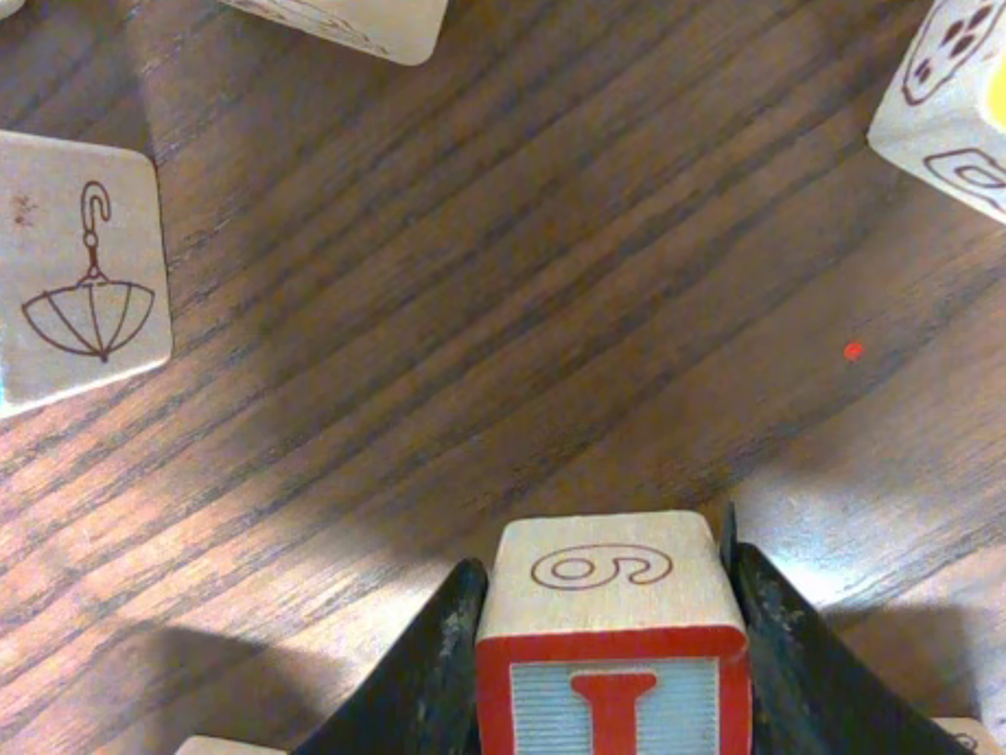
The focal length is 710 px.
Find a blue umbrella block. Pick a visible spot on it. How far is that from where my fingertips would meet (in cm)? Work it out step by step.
Where the fingertips would meet: at (591, 619), depth ≈ 9.5 cm
Blue umbrella block: at (31, 263), depth ≈ 7.6 cm
Forward = object depth - fingertip depth = 7.6 - 9.5 = -1.9 cm
Right of the fingertips ≈ -6.0 cm
Down from the fingertips ≈ -4.5 cm
Total distance = sqrt(forward^2 + right^2 + down^2) = sqrt((-1.9)^2 + (-6.0)^2 + (-4.5)^2) = 7.7 cm
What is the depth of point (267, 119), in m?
0.097
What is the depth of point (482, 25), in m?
0.095
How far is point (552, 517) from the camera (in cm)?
10.6
